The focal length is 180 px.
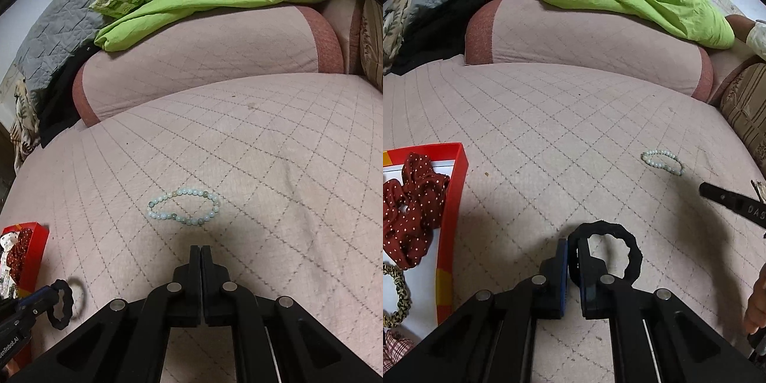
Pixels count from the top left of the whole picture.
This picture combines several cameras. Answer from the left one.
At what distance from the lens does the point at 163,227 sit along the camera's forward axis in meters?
0.168

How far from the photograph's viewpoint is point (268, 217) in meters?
0.138

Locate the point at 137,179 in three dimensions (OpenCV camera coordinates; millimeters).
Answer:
(-68, -16, 221)

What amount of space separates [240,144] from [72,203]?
262 mm

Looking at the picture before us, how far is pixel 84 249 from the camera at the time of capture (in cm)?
18.4

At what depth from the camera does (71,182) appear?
0.290m

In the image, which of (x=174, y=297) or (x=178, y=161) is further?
(x=178, y=161)

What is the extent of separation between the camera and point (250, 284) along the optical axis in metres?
0.114

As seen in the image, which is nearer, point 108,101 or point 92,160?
point 92,160

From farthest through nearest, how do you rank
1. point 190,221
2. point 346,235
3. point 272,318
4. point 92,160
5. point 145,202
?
point 92,160
point 145,202
point 190,221
point 346,235
point 272,318

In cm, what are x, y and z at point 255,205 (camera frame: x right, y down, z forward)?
(5.5, 1.1, 14.9)

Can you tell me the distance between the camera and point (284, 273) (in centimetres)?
10.9

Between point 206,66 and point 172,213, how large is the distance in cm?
35.7

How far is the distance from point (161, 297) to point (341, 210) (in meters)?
0.151

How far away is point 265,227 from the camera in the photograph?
0.135m

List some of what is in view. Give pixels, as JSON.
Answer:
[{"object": "pale green bead bracelet", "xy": [183, 206]}]

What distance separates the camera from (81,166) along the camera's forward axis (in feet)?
1.010

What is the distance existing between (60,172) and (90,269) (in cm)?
29.2
